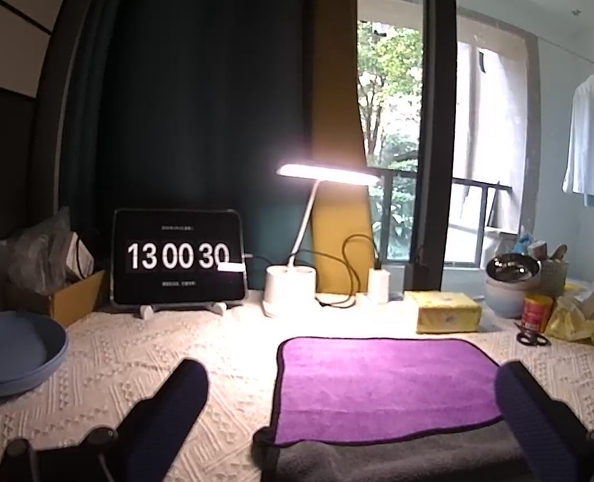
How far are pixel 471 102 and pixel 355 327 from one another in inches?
100.16

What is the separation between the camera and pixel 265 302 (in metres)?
0.633

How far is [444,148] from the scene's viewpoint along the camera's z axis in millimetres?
757

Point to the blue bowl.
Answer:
(5, 350)

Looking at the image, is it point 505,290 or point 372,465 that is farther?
point 505,290

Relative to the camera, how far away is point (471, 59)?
7.388 feet

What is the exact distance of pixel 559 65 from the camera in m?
1.889

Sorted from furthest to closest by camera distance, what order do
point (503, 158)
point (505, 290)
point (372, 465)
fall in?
point (503, 158)
point (505, 290)
point (372, 465)

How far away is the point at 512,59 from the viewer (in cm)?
206.2

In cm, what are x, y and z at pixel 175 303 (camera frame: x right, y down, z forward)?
(-21.3, 10.4, 57.0)

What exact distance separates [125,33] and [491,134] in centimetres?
266.2

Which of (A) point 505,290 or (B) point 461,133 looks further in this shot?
(B) point 461,133

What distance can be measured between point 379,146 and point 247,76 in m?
2.005

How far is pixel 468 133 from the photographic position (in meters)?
2.458

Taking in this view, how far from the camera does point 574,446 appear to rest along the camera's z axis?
0.166 feet

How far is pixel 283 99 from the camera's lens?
1.987 ft

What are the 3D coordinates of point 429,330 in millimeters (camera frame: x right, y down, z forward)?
(216, 147, 525)

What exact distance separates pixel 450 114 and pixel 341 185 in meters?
0.370
